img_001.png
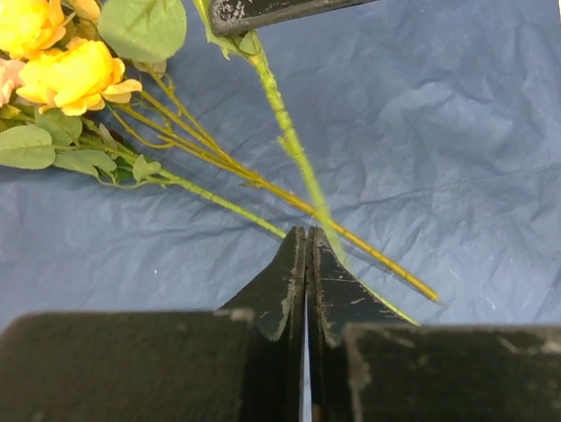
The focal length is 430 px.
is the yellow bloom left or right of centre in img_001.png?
Left.
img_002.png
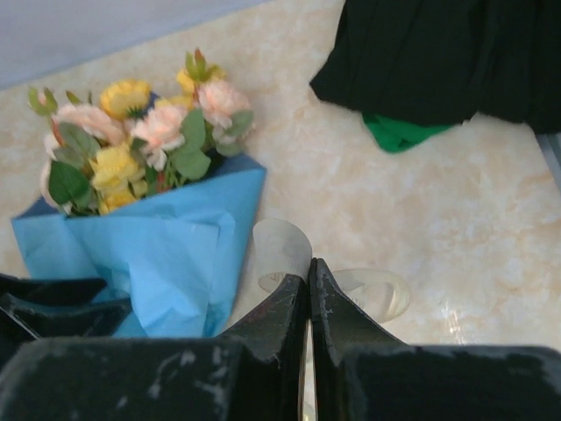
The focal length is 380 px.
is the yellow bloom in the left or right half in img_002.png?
Left.
